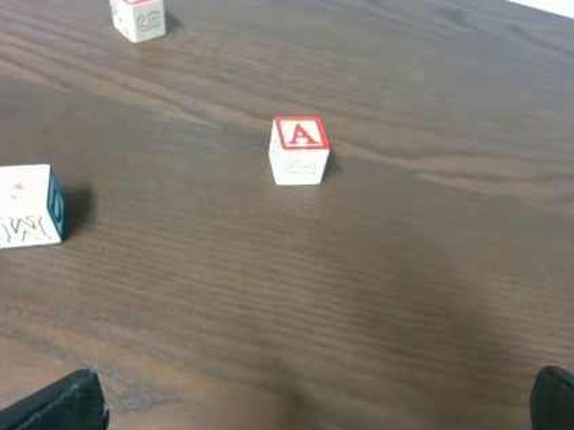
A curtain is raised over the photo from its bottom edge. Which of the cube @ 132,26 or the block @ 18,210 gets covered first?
the block
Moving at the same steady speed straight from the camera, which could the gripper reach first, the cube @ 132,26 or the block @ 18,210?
the block
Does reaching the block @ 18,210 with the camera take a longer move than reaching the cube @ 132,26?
no
